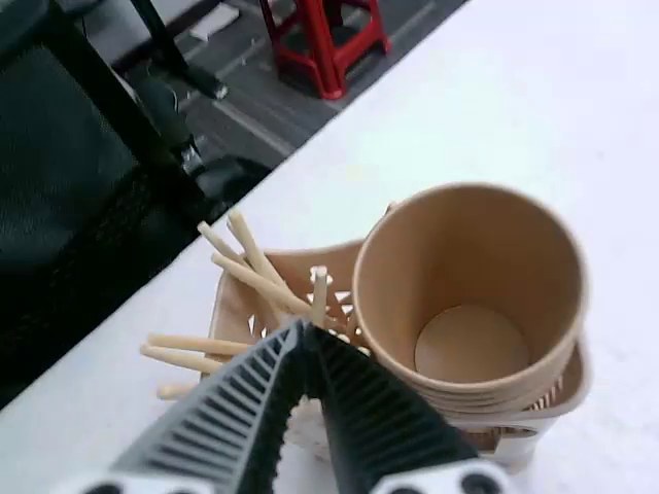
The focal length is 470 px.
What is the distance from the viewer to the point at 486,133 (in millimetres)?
372

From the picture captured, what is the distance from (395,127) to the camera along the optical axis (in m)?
0.394

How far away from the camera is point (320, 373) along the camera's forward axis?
4.67 inches

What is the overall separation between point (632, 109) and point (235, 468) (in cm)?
39.5

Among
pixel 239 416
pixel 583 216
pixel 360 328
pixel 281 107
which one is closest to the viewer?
pixel 239 416

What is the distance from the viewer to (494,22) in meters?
0.419

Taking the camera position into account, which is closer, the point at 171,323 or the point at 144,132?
the point at 171,323

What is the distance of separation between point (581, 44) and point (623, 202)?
0.492 feet

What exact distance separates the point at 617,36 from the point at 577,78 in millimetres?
56

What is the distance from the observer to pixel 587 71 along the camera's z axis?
377 millimetres

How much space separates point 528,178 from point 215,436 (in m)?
0.322

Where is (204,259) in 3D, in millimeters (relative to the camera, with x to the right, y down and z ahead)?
(-94, 15, 382)

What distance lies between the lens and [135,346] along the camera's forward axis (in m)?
0.362

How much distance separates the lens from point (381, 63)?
139.7 cm

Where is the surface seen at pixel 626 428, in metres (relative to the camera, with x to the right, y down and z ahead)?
(0.177, 0.108, 0.269)

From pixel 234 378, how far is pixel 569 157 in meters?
0.329

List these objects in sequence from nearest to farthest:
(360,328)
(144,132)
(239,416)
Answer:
(239,416) → (360,328) → (144,132)

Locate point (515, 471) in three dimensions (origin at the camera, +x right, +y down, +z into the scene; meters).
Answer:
(0.112, 0.132, 0.268)

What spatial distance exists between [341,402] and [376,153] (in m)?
0.306

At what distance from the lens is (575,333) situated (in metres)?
0.126

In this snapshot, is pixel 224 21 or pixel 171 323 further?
pixel 224 21

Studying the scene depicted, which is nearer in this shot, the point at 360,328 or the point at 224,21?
the point at 360,328

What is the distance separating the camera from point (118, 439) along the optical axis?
1.086 ft
